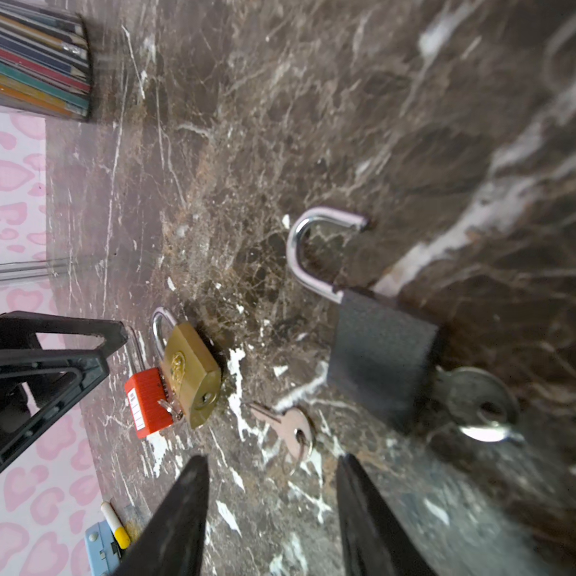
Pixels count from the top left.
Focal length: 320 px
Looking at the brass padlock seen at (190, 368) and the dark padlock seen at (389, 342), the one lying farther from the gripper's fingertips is the brass padlock.
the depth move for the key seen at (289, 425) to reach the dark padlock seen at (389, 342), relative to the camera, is closer
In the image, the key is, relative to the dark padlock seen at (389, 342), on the left.
